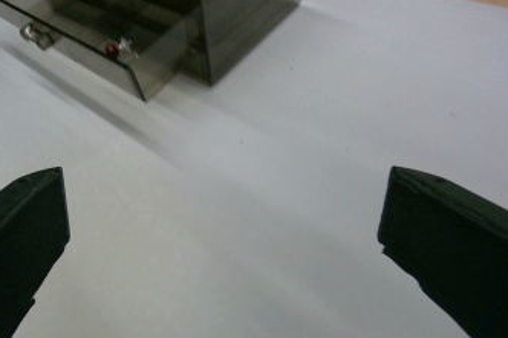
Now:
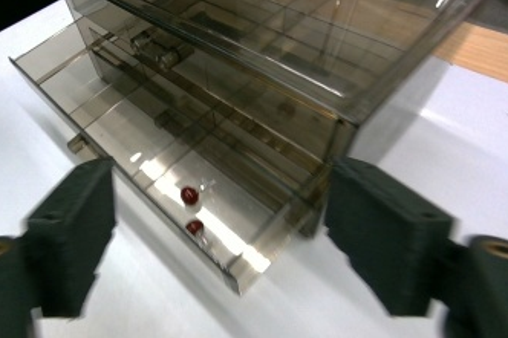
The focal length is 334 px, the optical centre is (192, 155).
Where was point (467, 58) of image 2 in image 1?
out of view
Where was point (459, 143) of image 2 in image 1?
[328, 19]
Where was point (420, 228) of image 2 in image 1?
on the gripper
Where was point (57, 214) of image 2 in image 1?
on the gripper
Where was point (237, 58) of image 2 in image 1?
out of view
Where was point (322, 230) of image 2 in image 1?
[221, 83]
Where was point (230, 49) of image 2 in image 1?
out of view
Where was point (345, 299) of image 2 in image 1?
[233, 118]
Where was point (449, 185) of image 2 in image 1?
[316, 45]
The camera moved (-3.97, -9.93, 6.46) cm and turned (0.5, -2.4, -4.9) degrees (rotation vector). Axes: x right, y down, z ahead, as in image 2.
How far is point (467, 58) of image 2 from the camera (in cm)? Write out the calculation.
In image 1: out of view, so can't triangulate
Depth by eye: about 29.7 cm
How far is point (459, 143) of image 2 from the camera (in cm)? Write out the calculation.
In image 1: (328, 19)
Lens distortion: small
Corrected for the turn = (328, 19) rotated by (-0.5, 2.4, 4.9) degrees = (355, 33)
Shift in y = 33 - 143 = -110 px
Pixels from centre = 33 - 155 = -122 px
Depth = (focal length * move down - pixels from centre * move ahead) / shift = (334 * (-9.93) - (-122) * 6.46) / (-110) = (-3316.62 - (-788.12)) / (-110) = -2528.5 / (-110) = 23.0 cm
